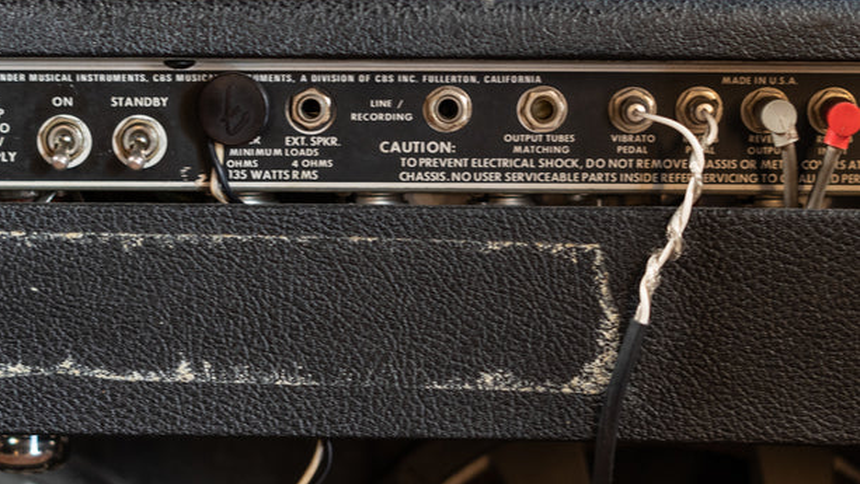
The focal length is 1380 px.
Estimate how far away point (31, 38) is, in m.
0.496
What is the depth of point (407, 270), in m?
0.491
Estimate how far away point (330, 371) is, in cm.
49.4
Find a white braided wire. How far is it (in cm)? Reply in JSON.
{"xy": [681, 211], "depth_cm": 47.9}
